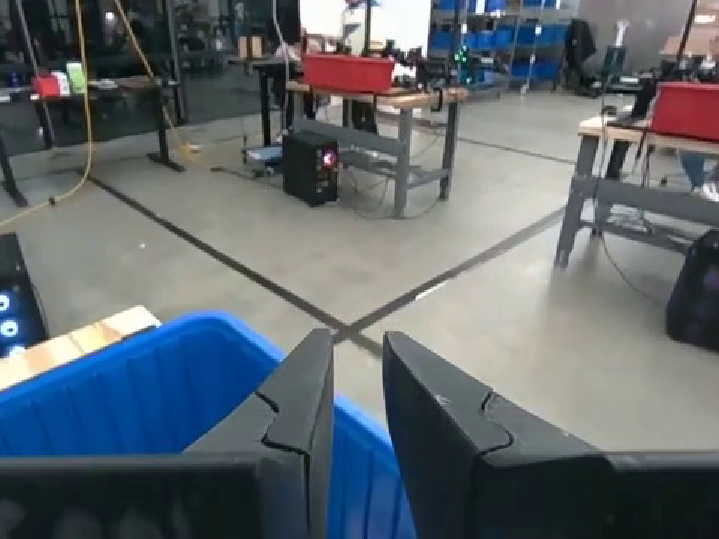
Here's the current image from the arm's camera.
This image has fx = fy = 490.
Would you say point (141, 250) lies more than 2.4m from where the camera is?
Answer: Yes
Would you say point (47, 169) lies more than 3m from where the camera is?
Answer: Yes
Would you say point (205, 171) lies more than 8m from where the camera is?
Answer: No
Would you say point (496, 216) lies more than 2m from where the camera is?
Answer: Yes
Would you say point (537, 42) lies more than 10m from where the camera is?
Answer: No
